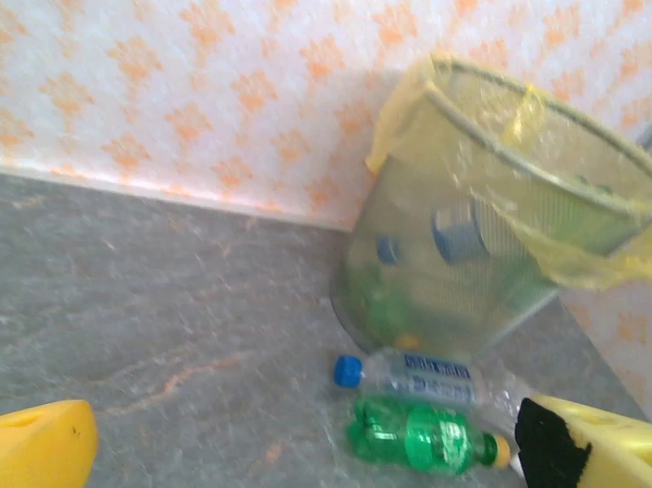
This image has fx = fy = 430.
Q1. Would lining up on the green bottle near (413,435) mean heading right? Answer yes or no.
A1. Yes

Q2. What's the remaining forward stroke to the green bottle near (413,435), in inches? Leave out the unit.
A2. 8.3

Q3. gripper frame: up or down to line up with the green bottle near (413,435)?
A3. down

